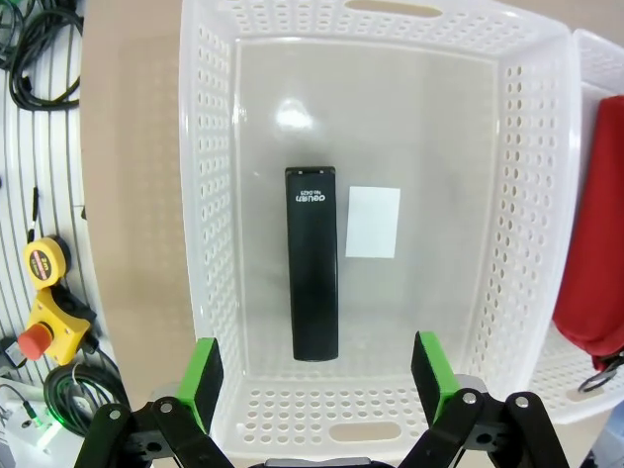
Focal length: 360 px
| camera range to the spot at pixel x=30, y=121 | 0.343 m |
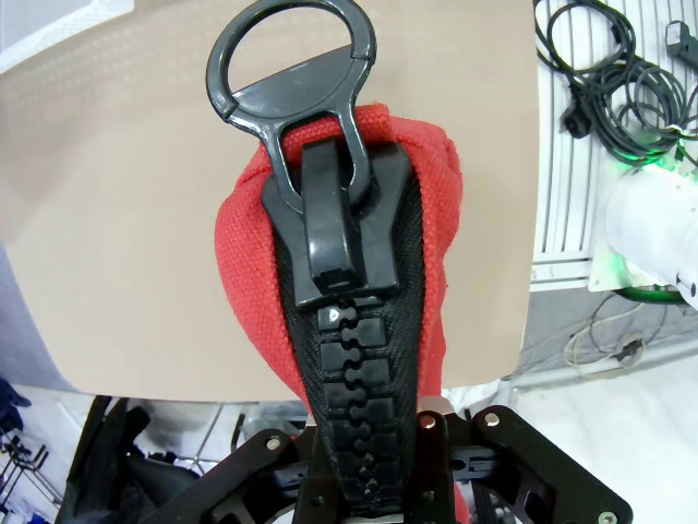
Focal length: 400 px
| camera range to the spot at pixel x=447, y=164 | 0.105 m |
